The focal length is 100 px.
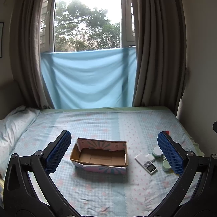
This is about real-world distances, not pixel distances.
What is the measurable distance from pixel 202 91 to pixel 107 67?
104.3cm

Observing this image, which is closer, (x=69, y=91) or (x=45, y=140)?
(x=45, y=140)

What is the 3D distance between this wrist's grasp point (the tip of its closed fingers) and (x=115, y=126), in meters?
0.755

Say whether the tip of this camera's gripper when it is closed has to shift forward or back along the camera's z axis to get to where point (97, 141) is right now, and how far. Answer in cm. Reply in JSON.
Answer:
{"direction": "forward", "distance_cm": 49.5}

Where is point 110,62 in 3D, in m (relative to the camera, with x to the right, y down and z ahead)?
(0.021, -0.518, 1.090)

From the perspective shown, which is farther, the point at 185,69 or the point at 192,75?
the point at 185,69

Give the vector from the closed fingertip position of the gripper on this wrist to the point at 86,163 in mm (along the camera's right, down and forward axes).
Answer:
(-129, 270, 356)

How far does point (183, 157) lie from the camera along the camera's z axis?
0.204 feet

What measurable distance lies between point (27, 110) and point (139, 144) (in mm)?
1257

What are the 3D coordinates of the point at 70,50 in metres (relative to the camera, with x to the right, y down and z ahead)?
(-0.477, -0.687, 1.044)

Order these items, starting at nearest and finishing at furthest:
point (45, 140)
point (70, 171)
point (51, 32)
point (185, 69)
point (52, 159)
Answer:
point (52, 159) < point (70, 171) < point (45, 140) < point (185, 69) < point (51, 32)

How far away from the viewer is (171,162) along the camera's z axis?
7.6cm

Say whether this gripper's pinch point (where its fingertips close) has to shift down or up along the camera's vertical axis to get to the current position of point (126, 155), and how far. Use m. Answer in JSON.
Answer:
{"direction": "down", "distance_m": 0.239}

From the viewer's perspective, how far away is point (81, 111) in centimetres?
105.5

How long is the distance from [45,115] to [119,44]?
117.0 centimetres

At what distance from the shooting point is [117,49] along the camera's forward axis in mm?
1012

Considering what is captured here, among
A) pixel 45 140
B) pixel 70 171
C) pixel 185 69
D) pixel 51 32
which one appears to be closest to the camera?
pixel 70 171

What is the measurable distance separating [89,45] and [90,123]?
2.859 ft

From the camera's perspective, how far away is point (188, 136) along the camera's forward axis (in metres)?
0.639

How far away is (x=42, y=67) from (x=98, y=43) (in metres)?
0.805

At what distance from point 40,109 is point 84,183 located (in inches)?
41.47

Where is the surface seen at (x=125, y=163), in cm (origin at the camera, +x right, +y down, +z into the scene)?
(8.7, 30.0, 49.0)

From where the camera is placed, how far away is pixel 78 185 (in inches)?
17.56

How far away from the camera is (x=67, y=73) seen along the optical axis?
45.51 inches

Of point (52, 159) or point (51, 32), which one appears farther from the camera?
point (51, 32)

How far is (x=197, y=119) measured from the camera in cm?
72.0

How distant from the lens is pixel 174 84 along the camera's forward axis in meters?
0.946
